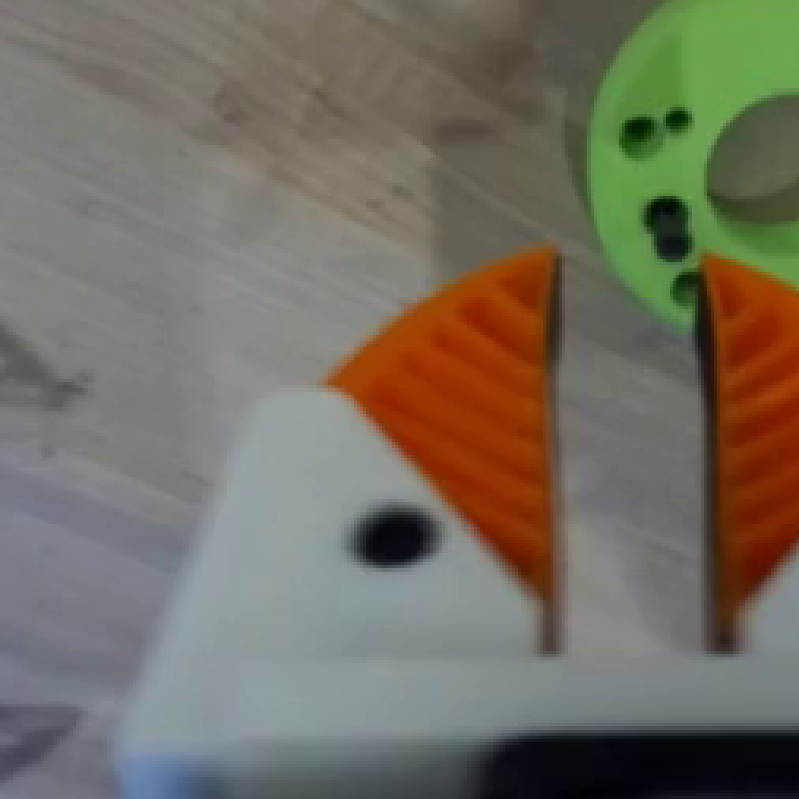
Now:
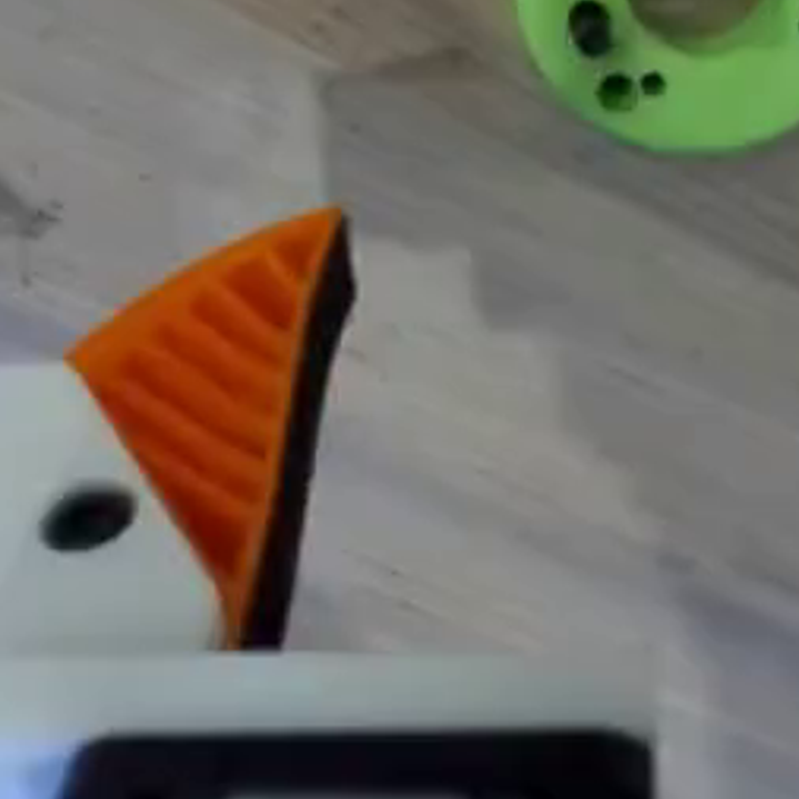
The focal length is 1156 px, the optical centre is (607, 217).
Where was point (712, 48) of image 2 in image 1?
[793, 247]
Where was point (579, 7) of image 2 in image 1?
[657, 204]
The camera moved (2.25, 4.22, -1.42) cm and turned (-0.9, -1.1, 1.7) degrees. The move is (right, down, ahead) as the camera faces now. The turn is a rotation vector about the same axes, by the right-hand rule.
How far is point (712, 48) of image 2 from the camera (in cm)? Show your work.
Same point in image 1: (793, 247)
Lens distortion: small
With the camera's turn undone = (793, 247) rotated by (0.9, 1.1, -1.7) degrees = (816, 223)
Parallax in y = 223 - 48 = 175 px
Pixels from centre = 223 - 217 = 6 px
Depth = (focal length · move down - pixels from centre · move ahead) / parallax = (1156 · 4.22 - 6 · (-1.42)) / 175 = (4878.32 - (-8.52)) / 175 = 4886.84 / 175 = 27.9 cm
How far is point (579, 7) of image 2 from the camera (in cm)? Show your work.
Same point in image 1: (657, 204)
Lens distortion: small
With the camera's turn undone = (657, 204) rotated by (0.9, 1.1, -1.7) degrees = (679, 184)
Parallax in y = 184 - 7 = 177 px
Pixels from centre = 184 - 217 = -33 px
Depth = (focal length · move down - pixels from centre · move ahead) / parallax = (1156 · 4.22 - (-33) · (-1.42)) / 177 = (4878.32 - 46.86) / 177 = 4831.46 / 177 = 27.3 cm
